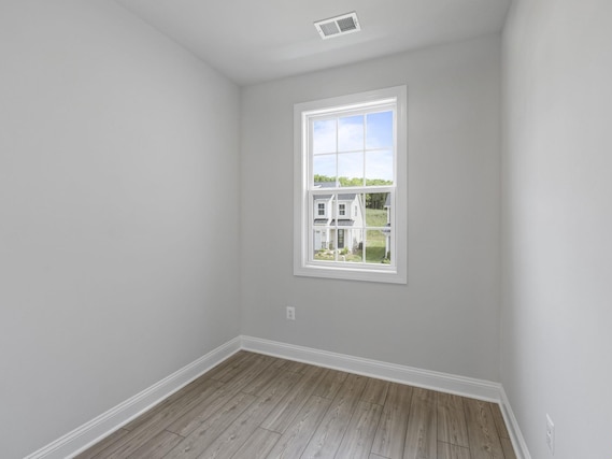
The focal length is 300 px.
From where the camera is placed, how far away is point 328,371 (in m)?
2.67

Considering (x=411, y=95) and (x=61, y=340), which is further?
(x=411, y=95)

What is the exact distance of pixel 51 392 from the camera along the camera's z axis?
1.65m

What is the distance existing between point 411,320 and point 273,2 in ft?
8.28

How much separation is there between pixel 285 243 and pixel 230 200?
0.70m

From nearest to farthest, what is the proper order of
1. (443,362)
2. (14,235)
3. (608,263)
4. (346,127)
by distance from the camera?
1. (608,263)
2. (14,235)
3. (443,362)
4. (346,127)

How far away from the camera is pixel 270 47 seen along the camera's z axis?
2.46 meters

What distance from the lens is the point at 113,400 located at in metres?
1.96

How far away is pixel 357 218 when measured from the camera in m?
2.76

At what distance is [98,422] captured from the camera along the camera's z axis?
6.10ft

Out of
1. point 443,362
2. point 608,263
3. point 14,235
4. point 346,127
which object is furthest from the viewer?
point 346,127

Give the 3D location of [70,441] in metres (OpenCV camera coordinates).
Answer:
(-1.32, 1.19, 1.72)

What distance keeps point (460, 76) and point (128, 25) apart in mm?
2397

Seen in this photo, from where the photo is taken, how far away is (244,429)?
6.40 feet

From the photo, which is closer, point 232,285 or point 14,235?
point 14,235

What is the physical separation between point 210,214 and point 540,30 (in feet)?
8.33

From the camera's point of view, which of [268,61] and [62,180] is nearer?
[62,180]

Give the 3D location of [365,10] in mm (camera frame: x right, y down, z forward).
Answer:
(396, -1461, 1994)

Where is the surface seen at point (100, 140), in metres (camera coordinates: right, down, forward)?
(-1.26, -0.55, 1.88)

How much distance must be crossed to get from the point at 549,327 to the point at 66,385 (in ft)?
8.14

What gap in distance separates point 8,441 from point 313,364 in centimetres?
201

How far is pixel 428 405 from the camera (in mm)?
2148

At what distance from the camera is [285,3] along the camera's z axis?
6.45 feet
